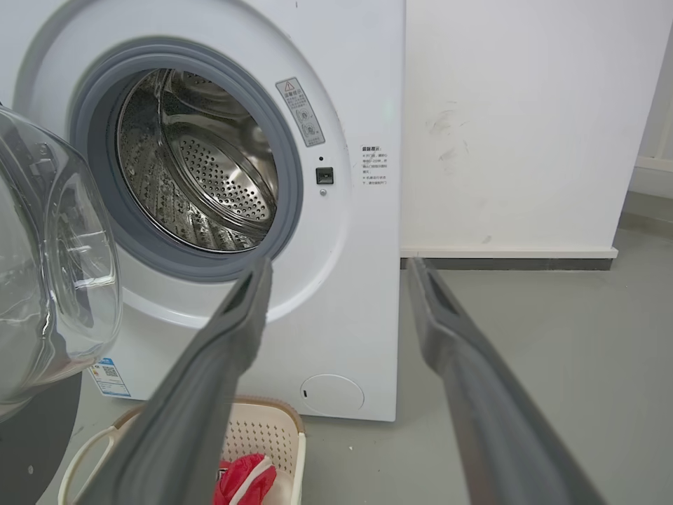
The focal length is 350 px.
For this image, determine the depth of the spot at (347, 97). Depth: 388 millimetres.
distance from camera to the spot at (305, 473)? About 596 millimetres.
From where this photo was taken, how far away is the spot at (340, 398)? About 628 millimetres.
